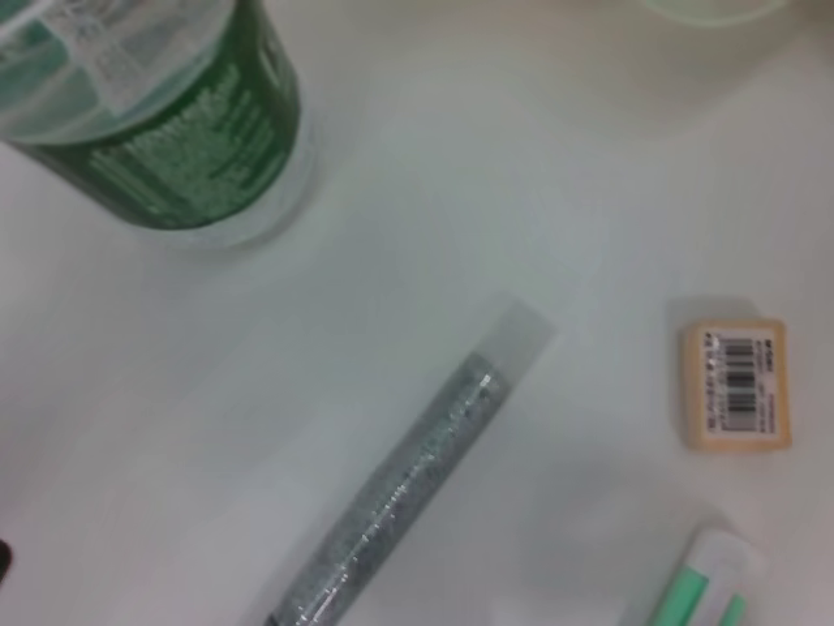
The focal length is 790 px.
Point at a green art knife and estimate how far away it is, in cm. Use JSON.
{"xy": [690, 587], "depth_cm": 19.0}
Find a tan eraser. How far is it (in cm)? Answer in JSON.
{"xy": [733, 385], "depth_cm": 18.9}
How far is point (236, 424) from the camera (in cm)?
20.5
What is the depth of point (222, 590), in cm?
19.8
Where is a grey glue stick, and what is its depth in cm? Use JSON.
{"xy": [392, 496], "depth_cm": 19.1}
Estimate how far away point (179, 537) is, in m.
0.20
